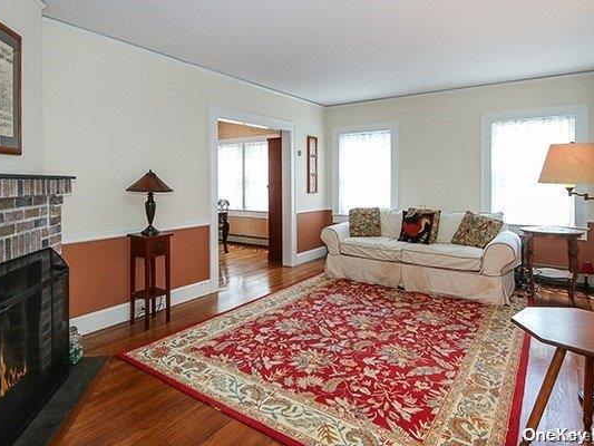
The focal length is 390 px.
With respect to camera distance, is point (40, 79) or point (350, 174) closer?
point (40, 79)

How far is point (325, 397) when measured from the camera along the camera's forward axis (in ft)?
7.48

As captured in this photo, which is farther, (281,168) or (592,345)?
(281,168)

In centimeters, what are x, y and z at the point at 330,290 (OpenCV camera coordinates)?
(39, 78, 454)

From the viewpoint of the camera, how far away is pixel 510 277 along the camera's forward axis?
422 centimetres

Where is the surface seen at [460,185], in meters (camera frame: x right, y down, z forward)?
(2.28, -0.52, 5.40)

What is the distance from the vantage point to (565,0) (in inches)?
110

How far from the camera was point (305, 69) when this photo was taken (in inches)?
175

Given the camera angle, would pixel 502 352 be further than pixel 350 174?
No

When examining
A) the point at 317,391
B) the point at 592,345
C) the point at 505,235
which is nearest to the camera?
the point at 592,345

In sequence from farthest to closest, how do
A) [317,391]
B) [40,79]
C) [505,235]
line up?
[505,235]
[40,79]
[317,391]

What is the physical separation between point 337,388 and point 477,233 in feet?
9.47

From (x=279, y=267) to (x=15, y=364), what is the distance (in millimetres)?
4060

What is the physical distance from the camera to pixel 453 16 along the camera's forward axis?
303cm

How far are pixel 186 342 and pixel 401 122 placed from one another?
4.41 m

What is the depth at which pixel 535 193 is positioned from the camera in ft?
16.0

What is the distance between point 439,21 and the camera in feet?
10.3

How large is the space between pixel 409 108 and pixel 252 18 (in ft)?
11.0

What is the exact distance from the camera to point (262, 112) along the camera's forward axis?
206 inches

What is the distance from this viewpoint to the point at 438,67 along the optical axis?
437cm

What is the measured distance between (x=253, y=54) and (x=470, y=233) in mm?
3088

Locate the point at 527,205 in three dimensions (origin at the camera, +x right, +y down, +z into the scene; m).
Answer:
(2.93, -0.22, 4.92)

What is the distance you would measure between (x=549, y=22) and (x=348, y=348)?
310cm
